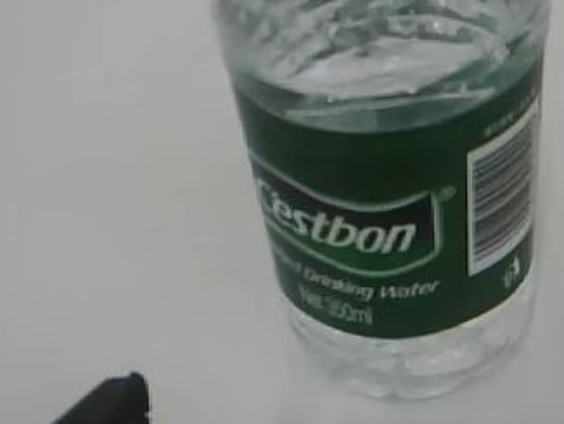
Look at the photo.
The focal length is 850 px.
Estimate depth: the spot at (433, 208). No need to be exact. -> about 14 centimeters
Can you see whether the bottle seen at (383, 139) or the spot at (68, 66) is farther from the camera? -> the spot at (68, 66)
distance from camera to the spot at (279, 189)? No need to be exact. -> about 15 centimeters
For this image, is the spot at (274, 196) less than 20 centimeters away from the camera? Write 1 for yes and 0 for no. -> 1
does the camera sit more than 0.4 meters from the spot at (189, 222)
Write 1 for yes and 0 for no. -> 0
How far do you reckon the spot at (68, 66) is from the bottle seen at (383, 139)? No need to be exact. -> about 21 centimeters
